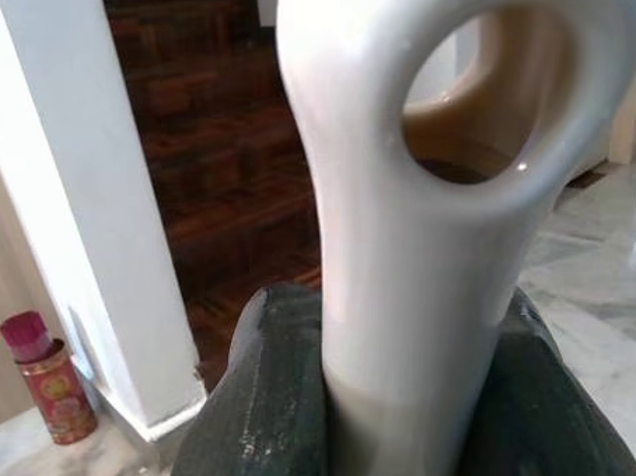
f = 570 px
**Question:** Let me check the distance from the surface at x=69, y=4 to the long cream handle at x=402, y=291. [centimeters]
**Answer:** 98.1 centimeters

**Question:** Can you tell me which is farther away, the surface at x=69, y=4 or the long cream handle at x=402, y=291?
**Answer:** The surface at x=69, y=4

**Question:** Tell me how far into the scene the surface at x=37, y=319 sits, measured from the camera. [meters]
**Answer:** 1.216 meters

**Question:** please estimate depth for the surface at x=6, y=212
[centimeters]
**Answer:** 128.4 centimeters

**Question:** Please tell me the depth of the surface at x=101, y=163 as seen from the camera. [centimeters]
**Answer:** 95.7 centimeters

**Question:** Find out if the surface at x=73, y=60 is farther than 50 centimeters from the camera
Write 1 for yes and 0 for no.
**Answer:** 1

